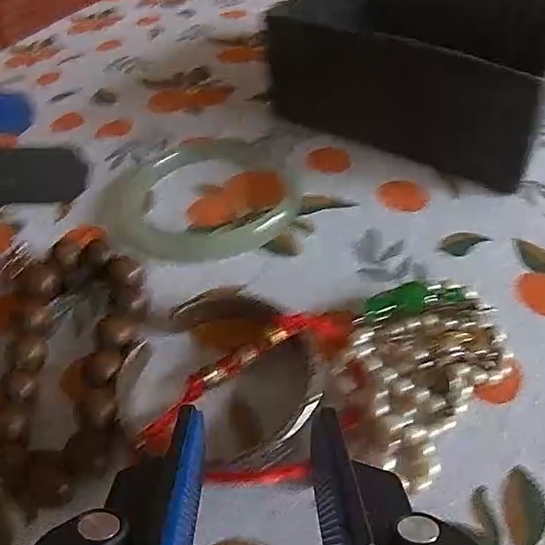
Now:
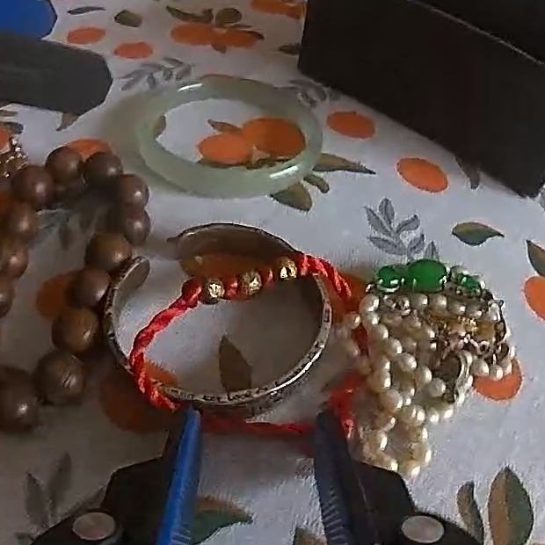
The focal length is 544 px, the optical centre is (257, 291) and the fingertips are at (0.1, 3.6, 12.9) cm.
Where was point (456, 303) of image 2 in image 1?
[446, 318]
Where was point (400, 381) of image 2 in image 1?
[398, 404]
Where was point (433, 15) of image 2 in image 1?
[382, 40]
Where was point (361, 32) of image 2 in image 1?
[320, 71]
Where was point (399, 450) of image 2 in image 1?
[406, 469]
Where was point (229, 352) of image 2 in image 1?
[237, 410]
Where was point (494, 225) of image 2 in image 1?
[479, 231]
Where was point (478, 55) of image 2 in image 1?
[434, 70]
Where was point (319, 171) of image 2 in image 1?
[303, 214]
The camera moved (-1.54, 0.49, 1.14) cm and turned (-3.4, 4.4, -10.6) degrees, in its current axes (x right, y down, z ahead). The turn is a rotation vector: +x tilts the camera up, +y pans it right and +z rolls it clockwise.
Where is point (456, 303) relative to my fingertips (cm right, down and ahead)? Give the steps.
Same point in image 1: (446, 318)
Lens distortion: small
With the camera's turn undone = (446, 318) rotated by (3.4, -4.4, 10.6) degrees = (395, 315)
Disparity in x = 395 - 456 = -61 px
Pixels from centre = 395 - 257 = 138 px
Depth = (focal length · move right - pixels from centre · move ahead) / disparity = (544 · (-1.54) - 138 · 1.14) / (-61) = (-837.76 - 157.32) / (-61) = -995.08 / (-61) = 16.3 cm
Right of the camera ≈ 6.3 cm
Down from the camera ≈ 0.4 cm
Offset = (right, down, depth) - fingertips = (6.3, 0.4, 16.3) - (0.1, 3.6, 12.9) = (6.2, -3.2, 3.4) cm
Between the fingers? no
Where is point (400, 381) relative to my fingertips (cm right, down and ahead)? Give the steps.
Same point in image 1: (398, 404)
Lens distortion: small
With the camera's turn undone = (398, 404) rotated by (3.4, -4.4, 10.6) degrees = (334, 389)
Disparity in x = 334 - 400 = -66 px
Pixels from centre = 334 - 257 = 77 px
Depth = (focal length · move right - pixels from centre · move ahead) / disparity = (544 · (-1.54) - 77 · 1.14) / (-66) = (-837.76 - 87.78) / (-66) = -925.54 / (-66) = 14.0 cm
Right of the camera = (x - centre x) · depth / focal length = (400 - 257) · 14.0 / 544 = 3.7 cm
Down from the camera = (y - centre y) · depth / focal length = (381 - 291) · 14.0 / 544 = 2.3 cm
Offset = (right, down, depth) - fingertips = (3.7, 2.3, 14.0) - (0.1, 3.6, 12.9) = (3.6, -1.3, 1.1) cm
Between the fingers? maybe
